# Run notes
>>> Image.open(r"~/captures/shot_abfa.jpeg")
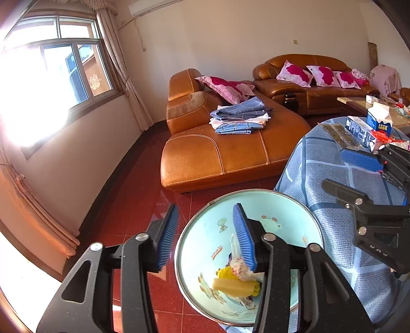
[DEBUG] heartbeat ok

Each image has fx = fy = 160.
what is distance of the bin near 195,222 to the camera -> Somewhere near 9.9 in.
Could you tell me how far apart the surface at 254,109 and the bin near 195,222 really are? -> 36.9 in
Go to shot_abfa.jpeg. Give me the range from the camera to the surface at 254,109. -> 38.4 in from the camera.
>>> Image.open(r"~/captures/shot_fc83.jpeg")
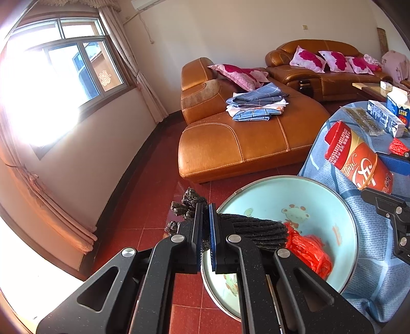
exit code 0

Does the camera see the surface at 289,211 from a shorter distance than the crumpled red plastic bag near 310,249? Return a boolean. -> false
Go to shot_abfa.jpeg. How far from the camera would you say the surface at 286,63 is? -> About 67.4 in from the camera.
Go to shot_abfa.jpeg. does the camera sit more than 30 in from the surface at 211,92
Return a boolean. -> true
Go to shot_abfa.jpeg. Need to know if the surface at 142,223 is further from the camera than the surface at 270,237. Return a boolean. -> true
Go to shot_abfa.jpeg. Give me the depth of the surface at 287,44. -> About 70.2 in.
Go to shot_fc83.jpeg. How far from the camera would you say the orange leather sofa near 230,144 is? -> Estimated at 32.6 in.
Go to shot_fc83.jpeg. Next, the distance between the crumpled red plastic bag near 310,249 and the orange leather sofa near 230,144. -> Around 27.3 in, point to point.
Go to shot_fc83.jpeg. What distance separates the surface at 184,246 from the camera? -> The surface at 184,246 sits about 3.0 in away.
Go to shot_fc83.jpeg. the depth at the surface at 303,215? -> Somewhere near 10.0 in.
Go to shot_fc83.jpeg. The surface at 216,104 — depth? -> Roughly 42.7 in from the viewpoint.
